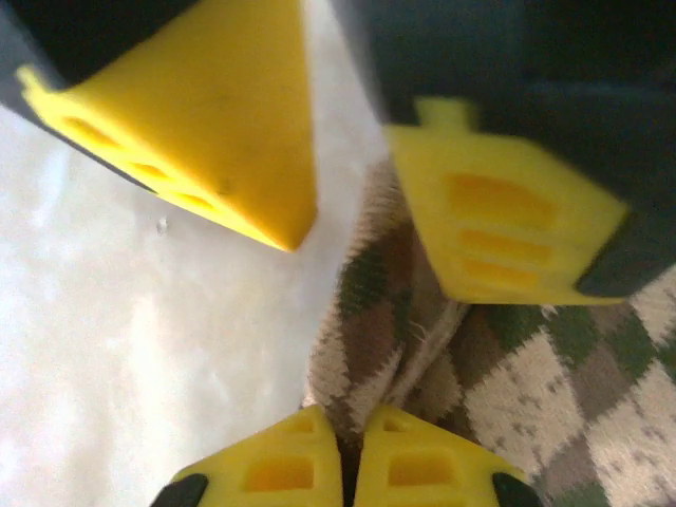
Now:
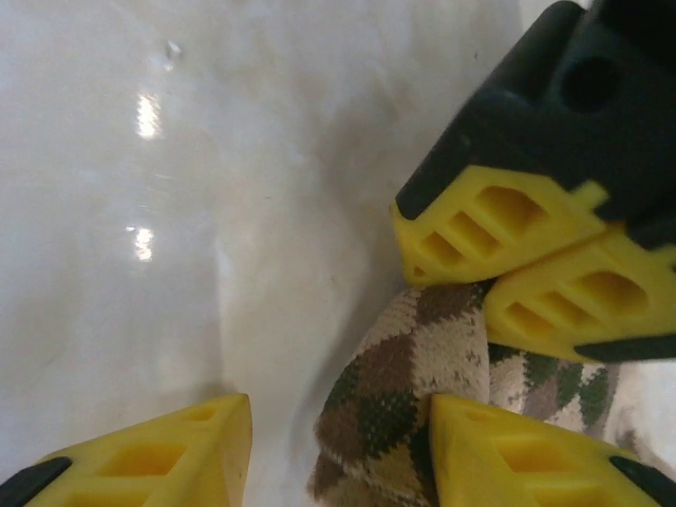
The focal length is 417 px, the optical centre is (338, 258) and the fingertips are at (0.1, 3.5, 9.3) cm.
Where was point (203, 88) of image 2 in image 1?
[188, 244]
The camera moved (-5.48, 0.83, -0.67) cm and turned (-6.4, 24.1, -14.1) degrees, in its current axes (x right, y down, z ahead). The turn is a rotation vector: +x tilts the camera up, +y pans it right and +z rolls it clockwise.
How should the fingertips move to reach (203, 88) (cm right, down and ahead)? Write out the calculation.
Match in image 1: (188, 244)
Lens distortion: small
Corrected for the turn = (188, 244) rotated by (6.4, -24.1, 14.1) degrees = (-48, 111)
Parallax in x = -48 - 203 = -251 px
Pixels from centre = -48 - 338 = -386 px
Depth = (focal length * move right - pixels from centre * move ahead) / parallax = (417 * (-5.48) - (-386) * (-0.67)) / (-251) = (-2285.16 - 258.62) / (-251) = -2543.78 / (-251) = 10.1 cm
Right of the camera = (x - centre x) * depth / focal length = (203 - 338) * 10.1 / 417 = -3.3 cm
Down from the camera = (y - centre y) * depth / focal length = (88 - 258) * 10.1 / 417 = -4.1 cm
From the fingertips = (right, down, depth) - fingertips = (-3.3, -4.1, 10.1) - (0.1, 3.5, 9.3) = (-3.4, -7.6, 0.8) cm
If I closed now, would that point be between the fingertips? no
